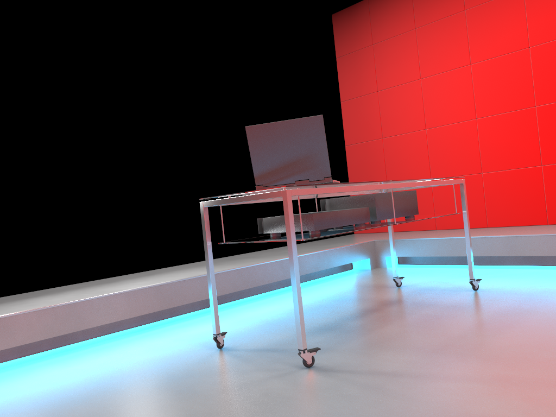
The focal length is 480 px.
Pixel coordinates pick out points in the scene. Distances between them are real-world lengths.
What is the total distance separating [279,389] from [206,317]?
4.46ft

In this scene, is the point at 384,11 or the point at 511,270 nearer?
the point at 511,270

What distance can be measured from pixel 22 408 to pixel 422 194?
4005 mm

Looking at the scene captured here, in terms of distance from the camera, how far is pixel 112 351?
2.35 meters

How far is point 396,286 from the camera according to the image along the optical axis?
331cm

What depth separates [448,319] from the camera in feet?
7.55

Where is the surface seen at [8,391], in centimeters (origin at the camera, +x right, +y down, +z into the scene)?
(-106, 72, 189)

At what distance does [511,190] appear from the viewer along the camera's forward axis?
422 cm

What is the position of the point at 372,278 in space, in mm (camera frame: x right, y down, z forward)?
(740, 545, 3762)

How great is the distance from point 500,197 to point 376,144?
1.40 meters

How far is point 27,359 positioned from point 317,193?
166 centimetres

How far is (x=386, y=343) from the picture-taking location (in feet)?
6.61

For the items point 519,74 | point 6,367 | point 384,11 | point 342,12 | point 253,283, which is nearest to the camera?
point 6,367

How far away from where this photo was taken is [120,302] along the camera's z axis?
2589mm

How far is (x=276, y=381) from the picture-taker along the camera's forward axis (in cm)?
170

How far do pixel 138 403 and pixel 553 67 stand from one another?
13.1 feet

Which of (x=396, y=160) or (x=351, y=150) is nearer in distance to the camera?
(x=396, y=160)

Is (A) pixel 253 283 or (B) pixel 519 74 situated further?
(B) pixel 519 74

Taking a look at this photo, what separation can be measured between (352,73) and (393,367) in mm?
4171

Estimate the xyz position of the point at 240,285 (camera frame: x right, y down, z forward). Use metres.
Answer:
(-0.25, 0.51, 3.18)

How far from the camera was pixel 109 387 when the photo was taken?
5.95 ft

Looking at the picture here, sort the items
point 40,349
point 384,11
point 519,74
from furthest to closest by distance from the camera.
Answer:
1. point 384,11
2. point 519,74
3. point 40,349

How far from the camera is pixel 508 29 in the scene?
4.15 metres
